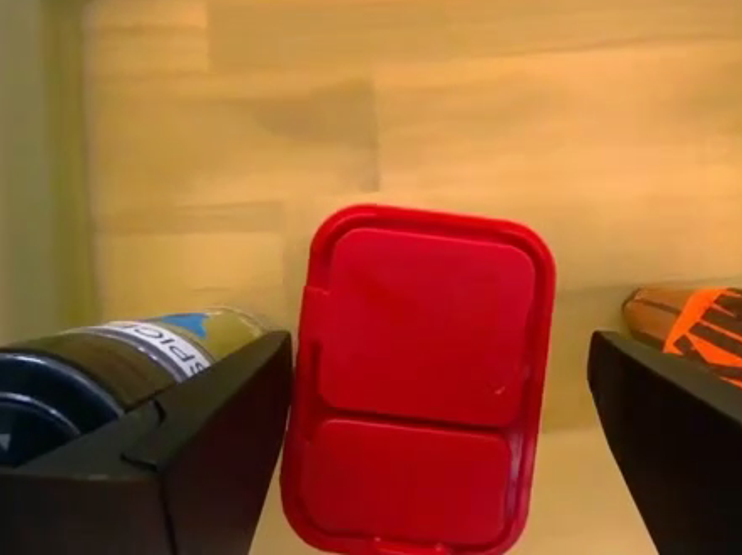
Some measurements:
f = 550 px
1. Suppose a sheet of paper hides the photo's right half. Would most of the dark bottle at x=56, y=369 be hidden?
no
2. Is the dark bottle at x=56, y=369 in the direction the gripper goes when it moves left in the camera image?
yes
